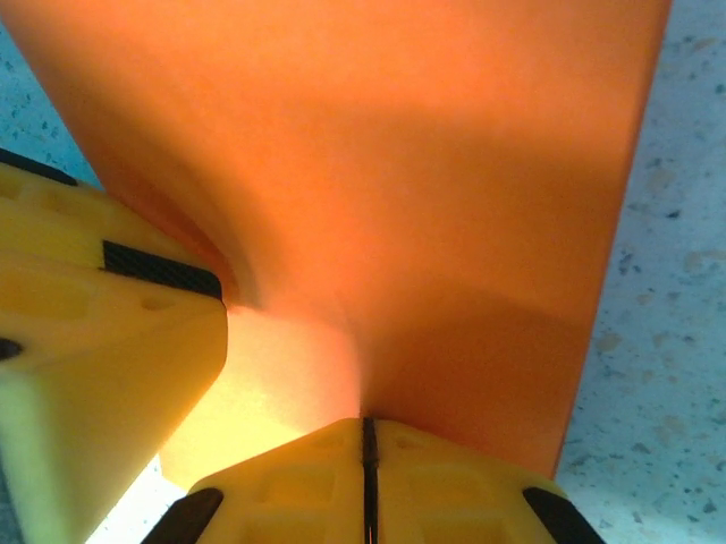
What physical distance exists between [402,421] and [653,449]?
0.043m

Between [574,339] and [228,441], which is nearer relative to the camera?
[574,339]

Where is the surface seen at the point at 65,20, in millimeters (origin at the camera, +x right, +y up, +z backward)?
(-56, 48, -83)

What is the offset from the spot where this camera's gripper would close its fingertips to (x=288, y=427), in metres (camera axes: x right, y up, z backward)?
(-0.019, 0.000, -0.007)

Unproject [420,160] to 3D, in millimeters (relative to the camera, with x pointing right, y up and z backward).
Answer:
(8, 17, -67)

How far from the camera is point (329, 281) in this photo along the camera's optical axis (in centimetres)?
8.2

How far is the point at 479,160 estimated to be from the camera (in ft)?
0.208

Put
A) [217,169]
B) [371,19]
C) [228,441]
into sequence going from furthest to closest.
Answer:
[228,441] → [217,169] → [371,19]

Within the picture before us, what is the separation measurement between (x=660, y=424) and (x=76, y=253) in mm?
97

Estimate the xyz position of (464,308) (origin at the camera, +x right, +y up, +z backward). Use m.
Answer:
(0.016, -0.005, -0.073)

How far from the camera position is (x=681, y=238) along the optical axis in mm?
60

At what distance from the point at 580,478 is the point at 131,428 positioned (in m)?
0.074

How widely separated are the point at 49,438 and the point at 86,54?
7.4cm

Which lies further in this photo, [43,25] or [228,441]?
[228,441]

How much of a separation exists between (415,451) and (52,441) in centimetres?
5.2

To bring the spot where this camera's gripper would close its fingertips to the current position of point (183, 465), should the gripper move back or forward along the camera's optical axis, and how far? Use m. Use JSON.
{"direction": "forward", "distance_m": 0.030}

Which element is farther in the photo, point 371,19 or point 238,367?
point 238,367

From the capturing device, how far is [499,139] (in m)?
0.061

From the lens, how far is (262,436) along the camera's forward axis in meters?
0.105

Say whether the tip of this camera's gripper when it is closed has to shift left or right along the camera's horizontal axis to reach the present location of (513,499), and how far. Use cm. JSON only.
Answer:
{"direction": "right", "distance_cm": 1.9}

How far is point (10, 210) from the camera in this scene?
0.225 feet

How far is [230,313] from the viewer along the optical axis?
0.094 m

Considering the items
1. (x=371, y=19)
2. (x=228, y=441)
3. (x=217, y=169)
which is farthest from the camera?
(x=228, y=441)

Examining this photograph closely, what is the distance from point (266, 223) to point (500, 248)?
42 mm

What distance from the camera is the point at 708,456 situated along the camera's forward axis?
0.223ft

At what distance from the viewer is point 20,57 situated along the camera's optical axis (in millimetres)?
98

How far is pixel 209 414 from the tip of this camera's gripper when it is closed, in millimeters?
43
